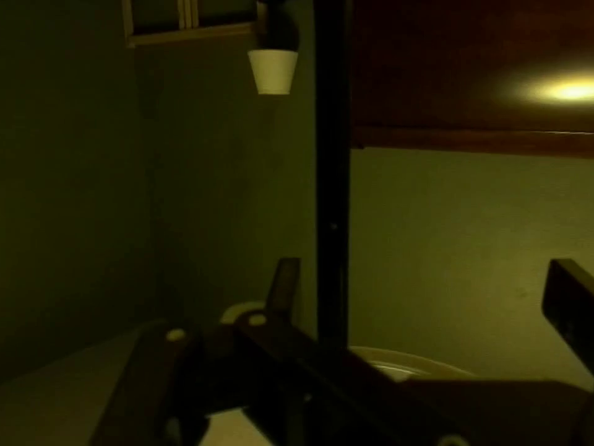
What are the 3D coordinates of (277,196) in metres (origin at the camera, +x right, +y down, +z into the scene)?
(-0.095, -0.136, 2.313)

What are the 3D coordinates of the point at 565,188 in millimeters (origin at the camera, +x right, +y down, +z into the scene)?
(940, -123, 1521)

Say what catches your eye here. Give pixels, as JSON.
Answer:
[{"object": "black stem", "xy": [332, 186]}]

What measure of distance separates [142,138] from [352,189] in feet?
4.859

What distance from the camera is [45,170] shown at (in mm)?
2481

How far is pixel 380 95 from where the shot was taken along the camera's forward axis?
1666 mm

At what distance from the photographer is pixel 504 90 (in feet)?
4.661

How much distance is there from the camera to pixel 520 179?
1.600 meters

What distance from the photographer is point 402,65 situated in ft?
5.141

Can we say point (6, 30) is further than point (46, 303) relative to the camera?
No

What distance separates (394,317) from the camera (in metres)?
2.046

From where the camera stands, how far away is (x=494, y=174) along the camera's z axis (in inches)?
64.91

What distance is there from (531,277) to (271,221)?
126.4 cm

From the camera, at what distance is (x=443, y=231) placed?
1.817 metres

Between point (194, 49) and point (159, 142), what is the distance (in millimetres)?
617

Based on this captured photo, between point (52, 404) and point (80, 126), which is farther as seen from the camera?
point (80, 126)

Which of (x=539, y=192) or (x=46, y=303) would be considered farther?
(x=46, y=303)

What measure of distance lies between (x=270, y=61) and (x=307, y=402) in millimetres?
1980
